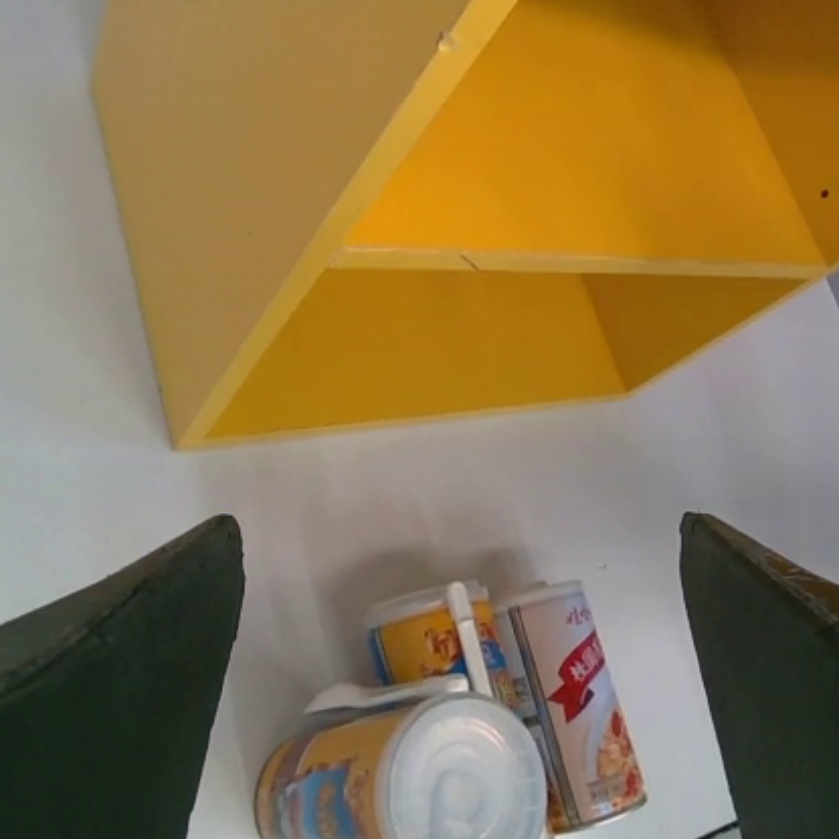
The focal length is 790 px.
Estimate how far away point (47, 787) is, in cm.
8.2
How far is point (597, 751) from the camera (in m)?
0.400
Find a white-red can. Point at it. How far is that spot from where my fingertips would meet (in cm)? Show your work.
Where the fingertips would meet: pixel (459, 534), depth ≈ 14.9 cm
White-red can: pixel (571, 708), depth ≈ 40.4 cm
Forward = object depth − fingertip depth = 40.4 − 14.9 = 25.5 cm
Right of the fingertips ≈ 5.4 cm
Down from the fingertips ≈ 12.2 cm
Distance = √(forward² + right² + down²) = √(25.5² + 5.4² + 12.2²) = 28.8 cm
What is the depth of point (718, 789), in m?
0.514
